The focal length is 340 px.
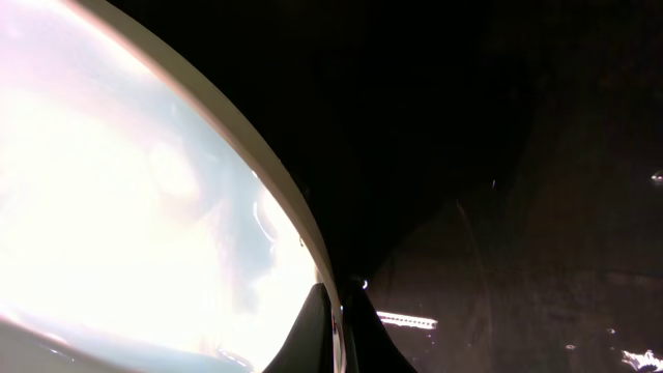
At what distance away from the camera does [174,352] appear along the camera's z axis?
0.496 ft

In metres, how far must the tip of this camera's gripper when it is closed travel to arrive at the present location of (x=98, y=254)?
0.100

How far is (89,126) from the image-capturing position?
107 millimetres

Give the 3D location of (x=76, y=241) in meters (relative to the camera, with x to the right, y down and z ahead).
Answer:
(-0.100, 0.023, 0.133)

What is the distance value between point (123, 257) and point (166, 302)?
0.081 feet

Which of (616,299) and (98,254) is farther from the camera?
(98,254)

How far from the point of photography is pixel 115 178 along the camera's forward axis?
0.114m

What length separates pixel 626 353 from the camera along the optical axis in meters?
0.100

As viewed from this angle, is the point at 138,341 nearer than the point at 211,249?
No

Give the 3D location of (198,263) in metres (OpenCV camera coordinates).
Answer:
(-0.048, 0.029, 0.123)

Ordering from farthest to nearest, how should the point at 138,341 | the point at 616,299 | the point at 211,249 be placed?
1. the point at 138,341
2. the point at 211,249
3. the point at 616,299

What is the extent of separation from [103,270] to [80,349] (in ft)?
0.183

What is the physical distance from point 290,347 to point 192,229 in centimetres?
7.0

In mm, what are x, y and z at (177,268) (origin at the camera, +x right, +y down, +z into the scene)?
(-57, 32, 127)

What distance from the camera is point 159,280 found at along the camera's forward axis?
132 mm

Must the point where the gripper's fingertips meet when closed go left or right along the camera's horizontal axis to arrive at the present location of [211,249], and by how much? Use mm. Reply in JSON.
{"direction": "left", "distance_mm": 41}

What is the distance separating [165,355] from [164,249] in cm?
6.3

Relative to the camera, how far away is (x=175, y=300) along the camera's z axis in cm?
13.6

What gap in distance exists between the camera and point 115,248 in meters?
0.130

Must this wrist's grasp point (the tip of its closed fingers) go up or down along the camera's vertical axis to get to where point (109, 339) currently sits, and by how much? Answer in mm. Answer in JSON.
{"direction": "down", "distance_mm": 38}

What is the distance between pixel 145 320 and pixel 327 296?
107 millimetres

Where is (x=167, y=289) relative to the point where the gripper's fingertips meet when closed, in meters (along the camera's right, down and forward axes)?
(-0.064, 0.007, 0.039)

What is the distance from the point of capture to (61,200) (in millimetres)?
124

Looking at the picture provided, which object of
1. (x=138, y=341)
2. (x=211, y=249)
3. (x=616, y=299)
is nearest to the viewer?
(x=616, y=299)

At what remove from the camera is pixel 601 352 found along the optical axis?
10.2 cm

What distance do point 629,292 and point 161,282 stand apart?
153mm

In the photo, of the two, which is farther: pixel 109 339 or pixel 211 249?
pixel 109 339
